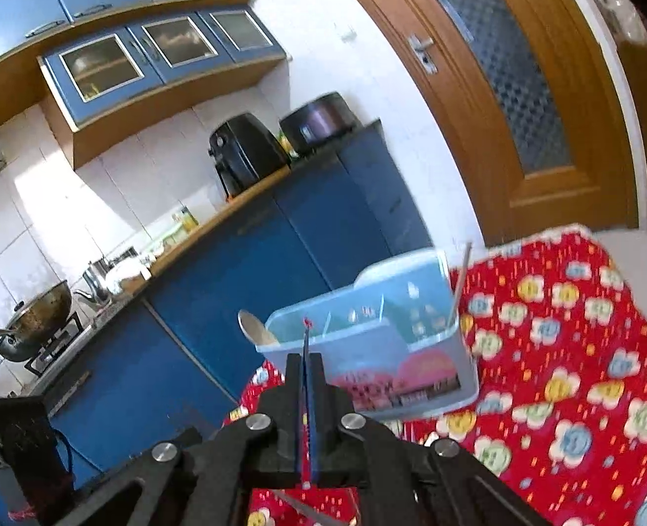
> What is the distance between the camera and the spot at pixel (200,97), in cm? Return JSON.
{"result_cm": 117.7}
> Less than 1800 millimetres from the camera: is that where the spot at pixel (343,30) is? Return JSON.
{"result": true}
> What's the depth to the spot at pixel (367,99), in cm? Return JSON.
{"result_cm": 129.6}
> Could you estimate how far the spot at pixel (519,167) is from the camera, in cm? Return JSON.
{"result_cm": 107.3}
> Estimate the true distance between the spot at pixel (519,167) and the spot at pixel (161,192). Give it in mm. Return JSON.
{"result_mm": 1523}
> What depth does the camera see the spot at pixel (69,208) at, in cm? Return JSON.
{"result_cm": 83.1}
